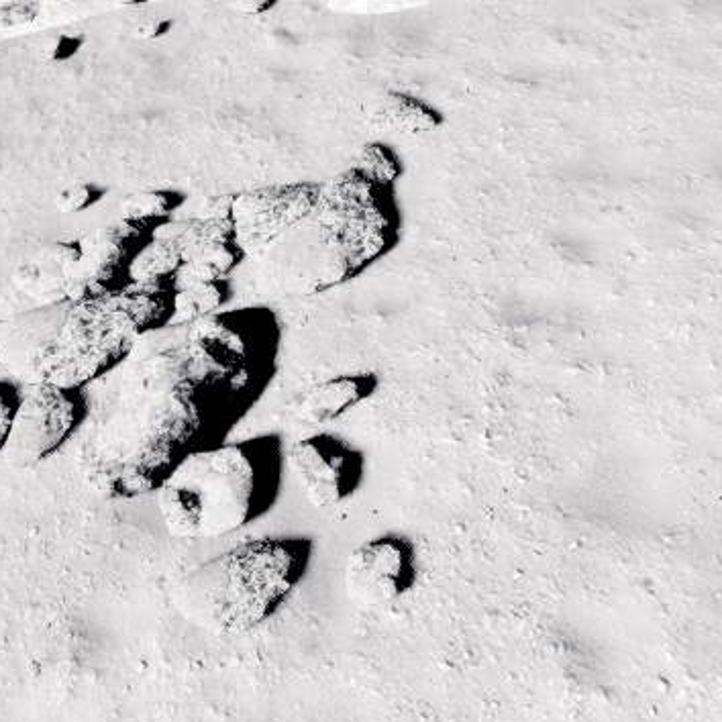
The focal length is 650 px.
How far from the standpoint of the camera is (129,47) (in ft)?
40.0

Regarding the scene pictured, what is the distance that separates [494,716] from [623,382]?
10.6ft

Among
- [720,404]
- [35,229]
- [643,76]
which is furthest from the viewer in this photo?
[35,229]

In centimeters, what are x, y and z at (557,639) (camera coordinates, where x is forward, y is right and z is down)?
(481, 154, 219)

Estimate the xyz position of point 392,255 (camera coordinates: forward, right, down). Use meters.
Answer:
(7.71, 0.38, -1.15)

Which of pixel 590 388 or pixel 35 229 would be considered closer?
pixel 590 388

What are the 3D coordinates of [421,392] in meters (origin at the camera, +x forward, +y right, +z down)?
(6.47, 0.61, 0.35)

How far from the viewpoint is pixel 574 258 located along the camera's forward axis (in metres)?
7.11

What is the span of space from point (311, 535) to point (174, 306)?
3521 millimetres

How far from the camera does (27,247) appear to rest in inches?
363

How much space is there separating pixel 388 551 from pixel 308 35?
355 inches

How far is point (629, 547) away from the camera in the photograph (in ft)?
16.8

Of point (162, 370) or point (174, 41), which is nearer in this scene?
point (162, 370)

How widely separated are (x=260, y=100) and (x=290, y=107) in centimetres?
57

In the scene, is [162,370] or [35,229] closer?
[162,370]

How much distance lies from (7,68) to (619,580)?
43.4ft

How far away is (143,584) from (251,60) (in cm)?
855

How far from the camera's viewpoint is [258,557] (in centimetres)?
560

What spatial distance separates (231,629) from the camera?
5323mm

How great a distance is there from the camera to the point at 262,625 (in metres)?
5.39

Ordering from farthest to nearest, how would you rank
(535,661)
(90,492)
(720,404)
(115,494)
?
(90,492) > (115,494) > (720,404) > (535,661)

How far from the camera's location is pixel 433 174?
8.44 metres

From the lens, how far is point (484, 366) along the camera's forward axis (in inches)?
256
